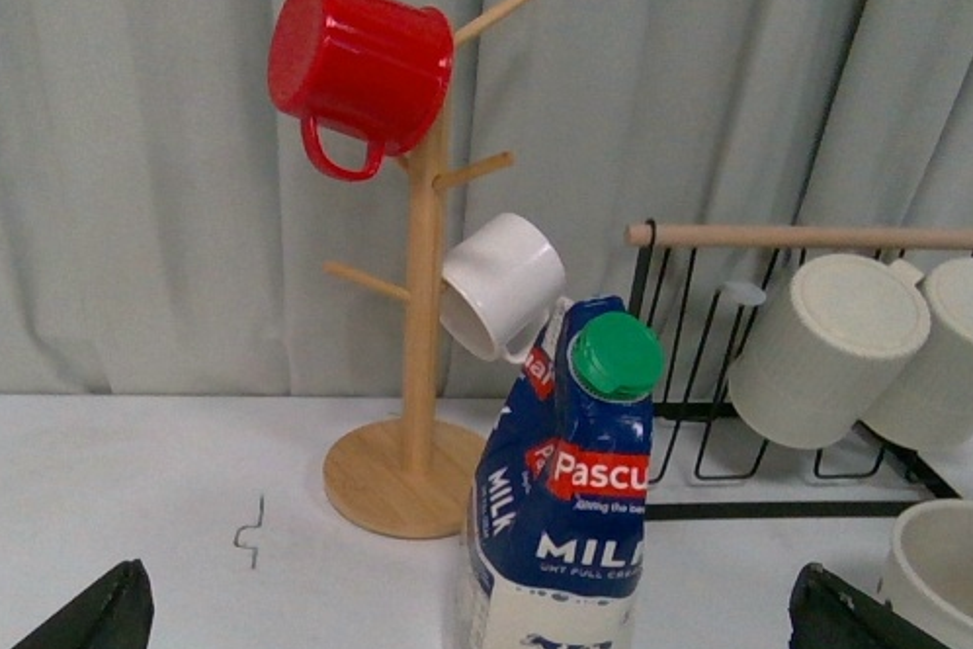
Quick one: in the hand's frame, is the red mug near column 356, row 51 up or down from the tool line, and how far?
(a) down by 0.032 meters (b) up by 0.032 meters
b
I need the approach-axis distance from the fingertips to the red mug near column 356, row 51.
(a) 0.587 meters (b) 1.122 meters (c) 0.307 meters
c
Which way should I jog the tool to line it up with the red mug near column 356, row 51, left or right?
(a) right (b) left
b
